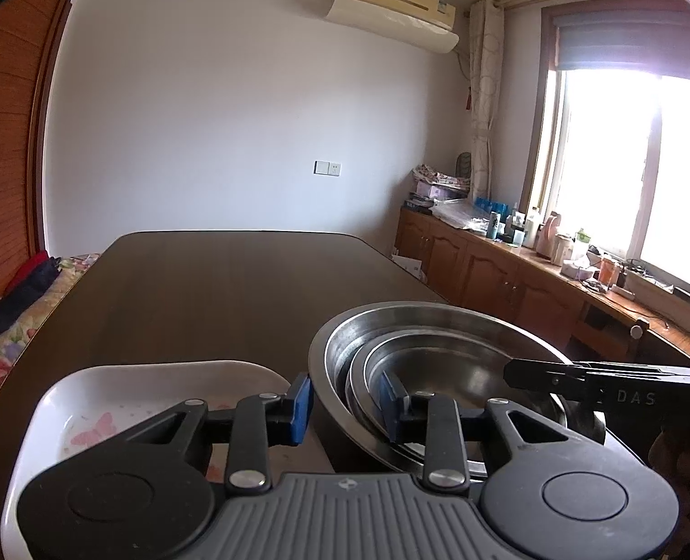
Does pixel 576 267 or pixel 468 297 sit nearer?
pixel 576 267

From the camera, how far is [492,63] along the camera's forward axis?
1621mm

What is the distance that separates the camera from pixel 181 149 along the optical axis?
5.387ft

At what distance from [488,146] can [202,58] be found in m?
1.764

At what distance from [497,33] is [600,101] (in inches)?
30.88

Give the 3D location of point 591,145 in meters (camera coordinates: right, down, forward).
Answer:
(1.298, -0.741, 1.330)

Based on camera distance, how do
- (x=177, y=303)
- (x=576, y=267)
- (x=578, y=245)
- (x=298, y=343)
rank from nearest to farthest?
(x=298, y=343)
(x=177, y=303)
(x=576, y=267)
(x=578, y=245)

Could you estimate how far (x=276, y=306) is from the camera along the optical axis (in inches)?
13.37

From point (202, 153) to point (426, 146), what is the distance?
55.81 inches

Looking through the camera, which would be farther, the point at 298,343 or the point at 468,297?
the point at 468,297

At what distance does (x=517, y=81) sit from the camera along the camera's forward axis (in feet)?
5.156

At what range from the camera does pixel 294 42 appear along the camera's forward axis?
1607 mm

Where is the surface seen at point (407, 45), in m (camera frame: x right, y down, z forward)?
(0.401, -1.554, 1.794)

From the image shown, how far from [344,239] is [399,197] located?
166.1 centimetres

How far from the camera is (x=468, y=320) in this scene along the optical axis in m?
0.243

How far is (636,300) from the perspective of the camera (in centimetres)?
100.0

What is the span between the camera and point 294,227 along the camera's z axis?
2048mm

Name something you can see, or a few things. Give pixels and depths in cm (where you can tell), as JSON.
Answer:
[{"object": "white butterfly tray", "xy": [119, 396]}, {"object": "dark table", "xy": [219, 287], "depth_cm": 35.9}]
